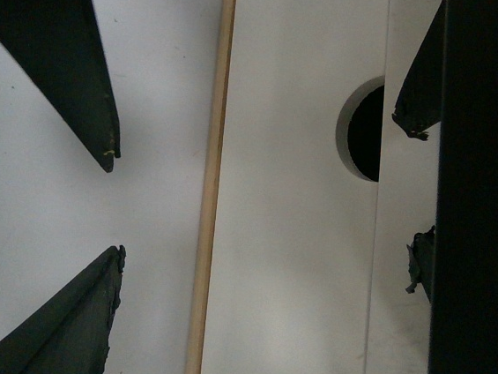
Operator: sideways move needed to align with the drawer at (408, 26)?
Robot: 5.4 centimetres to the right
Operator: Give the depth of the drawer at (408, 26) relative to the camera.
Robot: 11.6 centimetres
